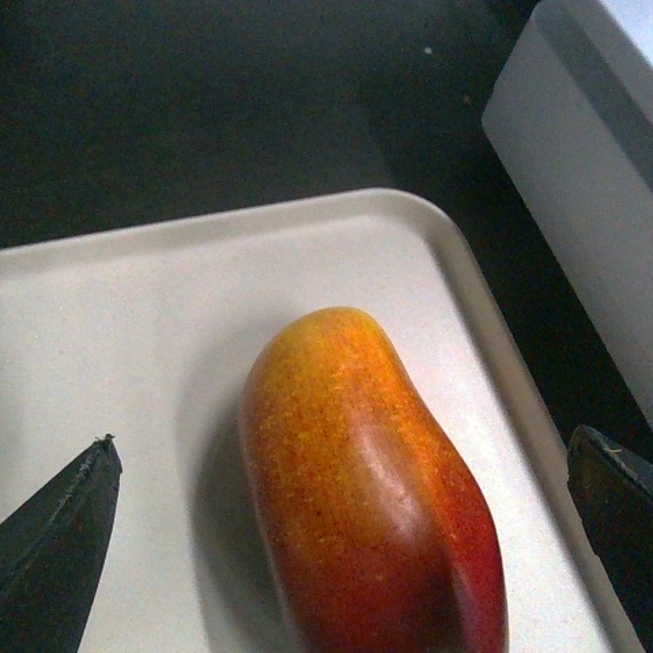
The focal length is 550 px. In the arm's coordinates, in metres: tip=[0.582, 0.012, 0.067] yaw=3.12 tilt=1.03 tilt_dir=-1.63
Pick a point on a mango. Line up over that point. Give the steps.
Mango: at (369, 491)
Going straight down, the gripper lands at: (326, 496)
Error right in the picture ≈ 0.010 m
Error up in the picture ≈ 0.000 m
Picture right, in the arm's axes = (cos(yaw), sin(yaw)) = (cos(3.12), sin(3.12)) = (-1.000, 0.022)
Picture up, in the arm's axes = (-sin(yaw), cos(yaw)) = (-0.022, -1.000)
Move = error right · picture right + error up · picture up = 0.010 · (-1.000, 0.022) + 0.000 · (-0.022, -1.000) = (-0.010, 0.000) m
New position = tip + move = (0.582, 0.012) + (-0.010, 0.000) = (0.572, 0.012) m
Length of the move = √((-0.010)² + 0.000²) = 0.010 m
Lined up before moving (within 0.02 m)? 0.010 < 0.02, so yes
